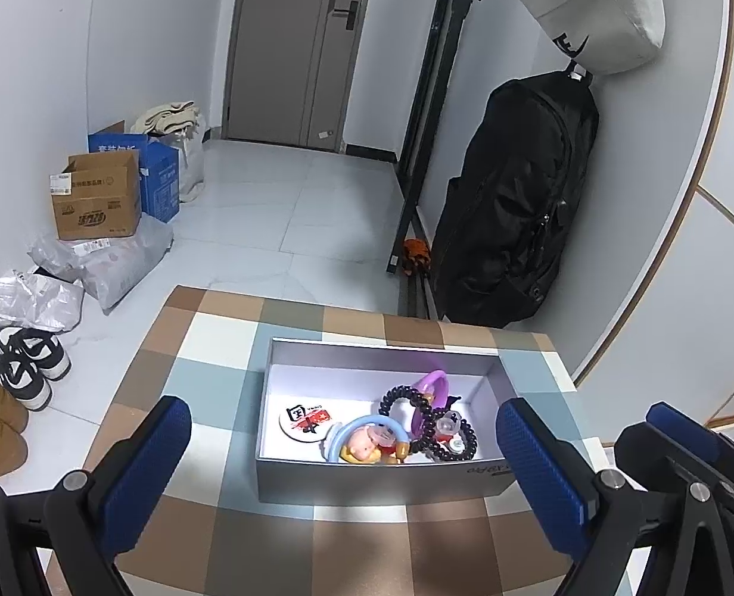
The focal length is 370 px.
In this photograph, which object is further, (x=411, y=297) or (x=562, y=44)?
(x=411, y=297)

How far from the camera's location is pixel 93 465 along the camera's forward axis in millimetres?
181

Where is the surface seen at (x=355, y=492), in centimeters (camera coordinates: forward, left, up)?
(20.3, 0.6, -11.9)

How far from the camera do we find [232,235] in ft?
4.142

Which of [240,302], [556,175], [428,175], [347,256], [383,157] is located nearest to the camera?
[240,302]

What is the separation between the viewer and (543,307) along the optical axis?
59.7cm

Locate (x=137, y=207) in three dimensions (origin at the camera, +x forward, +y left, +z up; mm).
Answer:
(946, 698, 282)

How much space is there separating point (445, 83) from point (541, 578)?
40.73 inches

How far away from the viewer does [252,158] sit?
1999mm

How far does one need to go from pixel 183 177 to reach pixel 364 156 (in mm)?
1426

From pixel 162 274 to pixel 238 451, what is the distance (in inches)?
37.73

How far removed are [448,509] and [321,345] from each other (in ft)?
0.498

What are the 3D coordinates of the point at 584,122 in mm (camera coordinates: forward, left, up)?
(426, -323, 256)

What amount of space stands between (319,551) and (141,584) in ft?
0.377

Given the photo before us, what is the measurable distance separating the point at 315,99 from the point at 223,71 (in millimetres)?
659

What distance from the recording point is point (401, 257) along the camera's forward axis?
4.107ft

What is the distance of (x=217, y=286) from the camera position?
1.023 meters

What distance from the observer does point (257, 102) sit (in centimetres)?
213.8

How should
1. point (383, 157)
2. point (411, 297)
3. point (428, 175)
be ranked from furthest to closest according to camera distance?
1. point (383, 157)
2. point (428, 175)
3. point (411, 297)

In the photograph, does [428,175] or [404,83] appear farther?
[404,83]

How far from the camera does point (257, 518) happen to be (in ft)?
0.642

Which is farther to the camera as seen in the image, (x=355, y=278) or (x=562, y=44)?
(x=355, y=278)

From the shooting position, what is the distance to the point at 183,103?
3.730 feet
